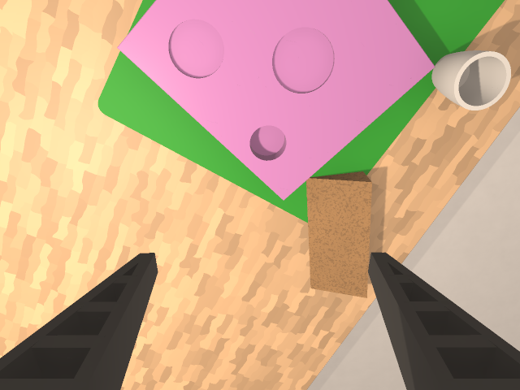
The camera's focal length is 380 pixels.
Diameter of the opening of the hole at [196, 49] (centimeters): 4.6 cm
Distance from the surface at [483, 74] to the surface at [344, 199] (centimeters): 16.8 cm
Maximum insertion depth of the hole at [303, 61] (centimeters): 0.3 cm
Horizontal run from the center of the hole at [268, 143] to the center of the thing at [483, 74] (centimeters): 18.5 cm
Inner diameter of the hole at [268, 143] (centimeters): 3.4 cm
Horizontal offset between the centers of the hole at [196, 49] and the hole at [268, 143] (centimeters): 10.2 cm
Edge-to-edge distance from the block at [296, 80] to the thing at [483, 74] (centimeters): 0.9 cm
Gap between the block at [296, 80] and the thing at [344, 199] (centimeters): 0.9 cm
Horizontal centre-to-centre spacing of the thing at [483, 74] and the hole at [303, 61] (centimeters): 14.7 cm
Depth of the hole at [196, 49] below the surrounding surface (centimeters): 0.3 cm
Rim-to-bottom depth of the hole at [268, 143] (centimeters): 1.4 cm
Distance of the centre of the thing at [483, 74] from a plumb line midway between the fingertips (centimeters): 20.0 cm
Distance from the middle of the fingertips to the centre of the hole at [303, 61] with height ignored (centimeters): 6.0 cm
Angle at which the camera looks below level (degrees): 64 deg
